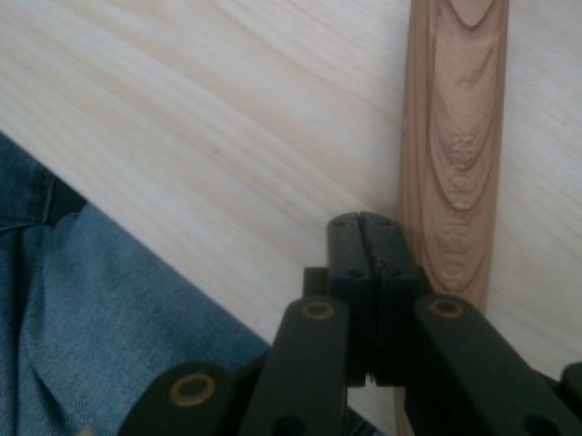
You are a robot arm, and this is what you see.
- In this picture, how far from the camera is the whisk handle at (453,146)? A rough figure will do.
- 9 cm
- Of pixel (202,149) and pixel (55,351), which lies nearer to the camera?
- Pixel (202,149)
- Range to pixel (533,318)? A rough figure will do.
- 11 cm
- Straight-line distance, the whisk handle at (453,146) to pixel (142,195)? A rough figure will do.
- 10 cm
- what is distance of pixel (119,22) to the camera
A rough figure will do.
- 13 cm
